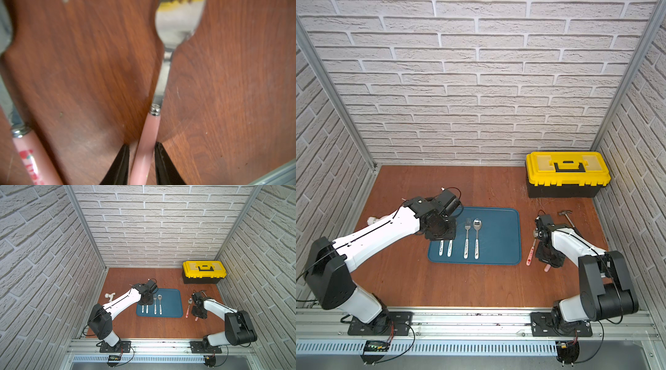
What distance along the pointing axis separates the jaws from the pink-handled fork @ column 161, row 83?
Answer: 0.010 metres
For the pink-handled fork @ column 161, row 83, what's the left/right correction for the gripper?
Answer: Right 0.013 metres
